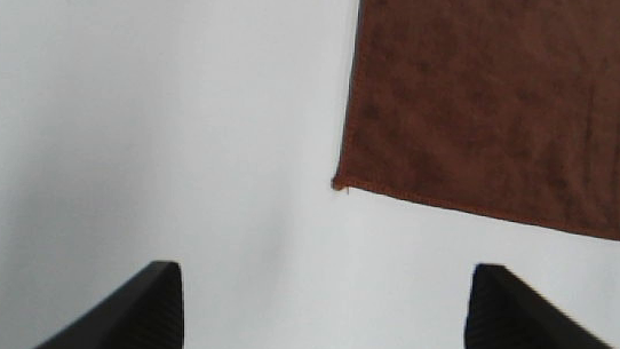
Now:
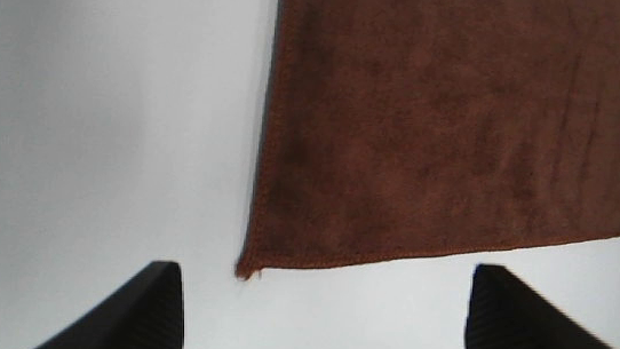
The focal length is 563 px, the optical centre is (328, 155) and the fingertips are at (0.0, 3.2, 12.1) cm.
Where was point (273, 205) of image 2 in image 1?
[356, 144]
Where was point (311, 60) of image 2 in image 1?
[379, 54]
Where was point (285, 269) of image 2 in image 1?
[366, 191]
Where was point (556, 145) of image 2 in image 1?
[584, 151]
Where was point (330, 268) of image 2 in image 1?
[397, 199]
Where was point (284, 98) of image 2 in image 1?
[362, 75]
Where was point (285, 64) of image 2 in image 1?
[362, 54]
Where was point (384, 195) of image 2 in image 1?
[437, 155]
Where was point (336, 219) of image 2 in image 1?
[402, 164]
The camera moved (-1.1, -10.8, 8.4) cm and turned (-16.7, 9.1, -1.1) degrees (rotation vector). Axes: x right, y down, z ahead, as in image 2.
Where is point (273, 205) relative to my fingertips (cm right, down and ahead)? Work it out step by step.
Same point in image 1: (356, 144)
Lens distortion: small
Corrected for the turn = (356, 144) rotated by (16.7, -9.1, 1.1) degrees = (267, -27)
Shift in y = -27 − 205 = -232 px
Pixels from centre = -27 − 155 = -182 px
Depth = (focal length × move down − pixels from centre × move ahead) ÷ shift = (563 × (-10.8) − (-182) × 8.4) ÷ (-232) = (-6080.4 − (-1528.8)) ÷ (-232) = -4551.6 ÷ (-232) = 19.6 cm
Right of the camera = (x − centre x) × depth ÷ focal length = (273 − 328) × 19.6 ÷ 563 = -1.9 cm
Down from the camera = (y − centre y) × depth ÷ focal length = (205 − 155) × 19.6 ÷ 563 = 1.7 cm
From the fingertips = (right, down, depth) − fingertips = (-1.9, 1.7, 19.6) − (0.0, 3.2, 12.1) = (-1.9, -1.5, 7.5) cm
If I closed now, would that point be between the fingertips? no
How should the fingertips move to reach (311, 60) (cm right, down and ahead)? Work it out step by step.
Same point in image 1: (379, 54)
Lens distortion: small
Corrected for the turn = (379, 54) rotated by (16.7, -9.1, 1.1) degrees = (293, -130)
Shift in y = -130 − 60 = -190 px
Pixels from centre = -130 − 155 = -285 px
Depth = (focal length × move down − pixels from centre × move ahead) ÷ shift = (563 × (-10.8) − (-285) × 8.4) ÷ (-190) = (-6080.4 − (-2394)) ÷ (-190) = -3686.4 ÷ (-190) = 19.4 cm
Right of the camera = (x − centre x) × depth ÷ focal length = (311 − 328) × 19.4 ÷ 563 = -0.6 cm
Down from the camera = (y − centre y) × depth ÷ focal length = (60 − 155) × 19.4 ÷ 563 = -3.3 cm
From the fingertips = (right, down, depth) − fingertips = (-0.6, -3.3, 19.4) − (0.0, 3.2, 12.1) = (-0.6, -6.5, 7.3) cm
If I closed now, would that point be between the fingertips? no
